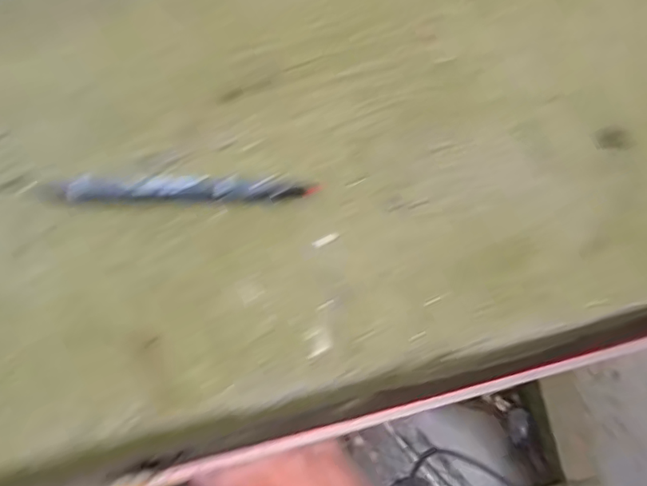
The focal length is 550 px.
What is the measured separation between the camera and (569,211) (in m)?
0.240

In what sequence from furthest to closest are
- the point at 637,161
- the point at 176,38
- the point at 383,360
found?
the point at 176,38 → the point at 637,161 → the point at 383,360

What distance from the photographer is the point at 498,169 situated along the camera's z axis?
0.804 feet

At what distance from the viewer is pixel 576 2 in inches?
10.66

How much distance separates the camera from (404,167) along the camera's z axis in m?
0.246

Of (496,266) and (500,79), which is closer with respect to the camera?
(496,266)

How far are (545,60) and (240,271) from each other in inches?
6.80

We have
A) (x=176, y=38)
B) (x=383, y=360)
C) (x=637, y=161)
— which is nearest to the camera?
(x=383, y=360)

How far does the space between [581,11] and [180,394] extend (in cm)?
25.5

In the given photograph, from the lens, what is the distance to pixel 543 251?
0.772ft

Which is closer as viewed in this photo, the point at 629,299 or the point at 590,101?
the point at 629,299

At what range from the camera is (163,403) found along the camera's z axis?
214 mm

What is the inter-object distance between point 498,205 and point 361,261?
0.064m

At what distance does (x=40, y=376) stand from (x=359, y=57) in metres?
0.195

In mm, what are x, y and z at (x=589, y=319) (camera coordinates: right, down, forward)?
(109, 31, 228)

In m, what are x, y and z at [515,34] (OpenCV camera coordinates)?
(0.092, -0.100, 0.266)

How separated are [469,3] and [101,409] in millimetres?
248

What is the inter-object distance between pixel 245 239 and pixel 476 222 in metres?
0.099

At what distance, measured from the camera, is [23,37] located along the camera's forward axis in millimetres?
273

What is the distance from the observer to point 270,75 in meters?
0.258

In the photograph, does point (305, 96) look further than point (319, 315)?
Yes

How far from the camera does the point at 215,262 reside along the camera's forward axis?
23.2 centimetres

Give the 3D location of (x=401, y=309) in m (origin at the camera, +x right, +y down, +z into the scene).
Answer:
(0.032, 0.027, 0.228)
